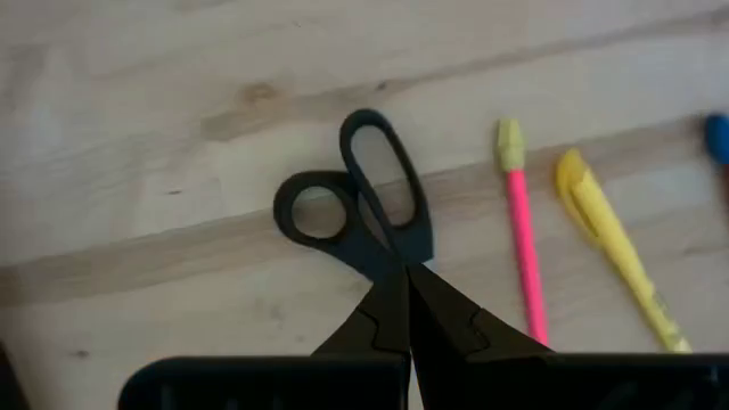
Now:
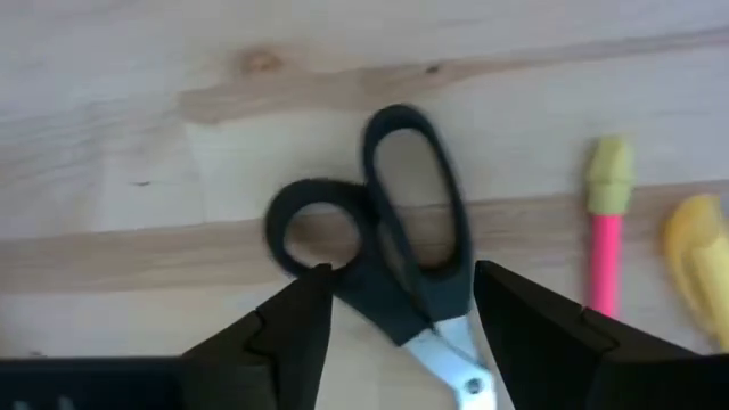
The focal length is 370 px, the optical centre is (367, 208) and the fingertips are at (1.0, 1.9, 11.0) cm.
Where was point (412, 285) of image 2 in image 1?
[389, 243]
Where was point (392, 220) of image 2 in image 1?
[369, 192]
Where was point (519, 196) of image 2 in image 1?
[454, 167]
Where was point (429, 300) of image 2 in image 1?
[401, 251]
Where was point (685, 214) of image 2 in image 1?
[563, 163]
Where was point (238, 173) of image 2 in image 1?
[249, 175]
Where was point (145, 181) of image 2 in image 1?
[176, 190]
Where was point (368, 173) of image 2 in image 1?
[346, 161]
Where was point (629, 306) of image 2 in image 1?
[544, 239]
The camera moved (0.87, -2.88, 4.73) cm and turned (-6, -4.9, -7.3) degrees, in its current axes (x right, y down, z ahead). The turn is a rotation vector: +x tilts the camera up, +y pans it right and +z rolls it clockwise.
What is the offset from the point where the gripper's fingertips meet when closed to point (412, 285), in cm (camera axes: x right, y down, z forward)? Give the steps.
Same point in image 1: (389, 243)
Lens distortion: small
With the camera's turn undone = (389, 243) rotated by (6, 4.9, 7.3) degrees = (419, 209)
Shift in y = 209 − 285 = -76 px
Pixels from centre = 209 − 208 = 1 px
Depth = (focal length × move down − pixels from centre × move ahead) / shift = (370 × (-2.88) − 1 × 4.73) / (-76) = (-1065.6 − 4.73) / (-76) = -1070.33 / (-76) = 14.1 cm
Right of the camera = (x − centre x) × depth / focal length = (412 − 367) × 14.1 / 370 = 1.7 cm
Down from the camera = (y − centre y) × depth / focal length = (285 − 208) × 14.1 / 370 = 2.9 cm
From the fingertips = (right, down, depth) − fingertips = (1.7, 2.9, 14.1) − (1.0, 1.9, 11.0) = (0.7, 1.0, 3.1) cm
Between the fingers? no
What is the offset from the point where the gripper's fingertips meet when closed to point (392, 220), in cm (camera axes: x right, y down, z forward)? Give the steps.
Same point in image 1: (369, 192)
Lens distortion: small
With the camera's turn undone = (369, 192) rotated by (6, 4.9, 7.3) degrees = (405, 155)
Shift in y = 155 − 220 = -65 px
Pixels from centre = 155 − 208 = -53 px
Depth = (focal length × move down − pixels from centre × move ahead) / shift = (370 × (-2.88) − (-53) × 4.73) / (-65) = (-1065.6 − (-250.69)) / (-65) = -814.91 / (-65) = 12.5 cm
Right of the camera = (x − centre x) × depth / focal length = (392 − 367) × 12.5 / 370 = 0.8 cm
Down from the camera = (y − centre y) × depth / focal length = (220 − 208) × 12.5 / 370 = 0.4 cm
From the fingertips = (right, down, depth) − fingertips = (0.8, 0.4, 12.5) − (1.0, 1.9, 11.0) = (-0.2, -1.5, 1.5) cm
Between the fingers? no
